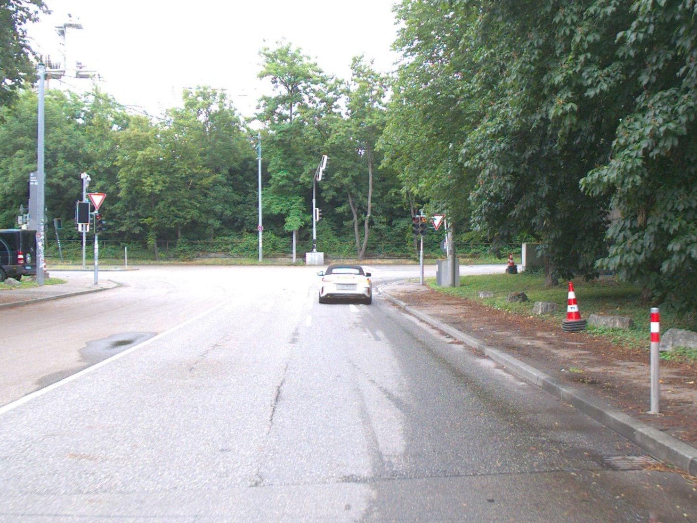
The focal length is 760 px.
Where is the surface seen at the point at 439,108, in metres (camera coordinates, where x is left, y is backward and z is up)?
(-2.84, -23.58, 4.54)

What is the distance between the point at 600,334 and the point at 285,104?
165 feet

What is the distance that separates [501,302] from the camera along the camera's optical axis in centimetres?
2230

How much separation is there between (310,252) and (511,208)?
42215 mm

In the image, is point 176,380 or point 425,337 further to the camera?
point 425,337

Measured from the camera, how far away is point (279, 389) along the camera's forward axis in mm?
9266

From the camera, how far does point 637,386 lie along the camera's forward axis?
346 inches

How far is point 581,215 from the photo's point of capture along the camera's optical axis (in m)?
18.1

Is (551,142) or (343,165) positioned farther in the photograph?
(343,165)

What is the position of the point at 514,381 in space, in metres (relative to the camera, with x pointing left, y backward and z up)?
(-2.18, -9.90, -1.49)

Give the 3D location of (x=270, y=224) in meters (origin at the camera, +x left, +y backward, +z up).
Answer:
(6.55, -64.19, 2.92)

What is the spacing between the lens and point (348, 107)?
190 ft

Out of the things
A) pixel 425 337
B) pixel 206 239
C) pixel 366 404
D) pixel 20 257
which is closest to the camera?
pixel 366 404

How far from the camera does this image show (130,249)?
6174 cm

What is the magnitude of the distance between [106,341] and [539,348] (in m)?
8.09

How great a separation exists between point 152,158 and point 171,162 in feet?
17.9

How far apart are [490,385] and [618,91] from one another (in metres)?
6.35

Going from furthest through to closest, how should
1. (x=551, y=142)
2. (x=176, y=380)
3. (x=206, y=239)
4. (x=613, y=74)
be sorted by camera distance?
(x=206, y=239) > (x=551, y=142) > (x=613, y=74) > (x=176, y=380)

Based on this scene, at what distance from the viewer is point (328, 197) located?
61589mm

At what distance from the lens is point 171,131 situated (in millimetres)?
57023

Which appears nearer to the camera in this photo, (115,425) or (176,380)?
(115,425)

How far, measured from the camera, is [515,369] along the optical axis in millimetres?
10875

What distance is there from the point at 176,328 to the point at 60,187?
4493cm
